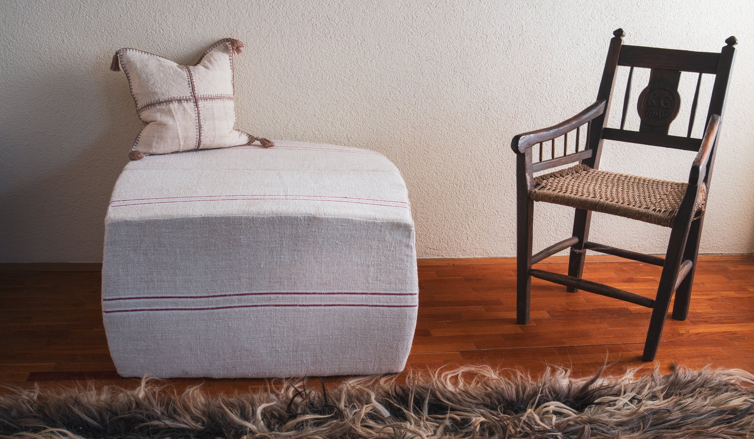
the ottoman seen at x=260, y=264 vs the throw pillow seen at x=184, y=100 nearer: The ottoman
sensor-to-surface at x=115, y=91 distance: 3.01 m
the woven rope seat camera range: 2.65 m
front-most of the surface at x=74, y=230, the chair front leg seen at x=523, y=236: The chair front leg seen at x=523, y=236
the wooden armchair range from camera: 2.75 m
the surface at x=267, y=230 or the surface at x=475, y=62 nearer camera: The surface at x=267, y=230
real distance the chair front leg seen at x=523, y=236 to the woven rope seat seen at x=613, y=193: 0.33 m
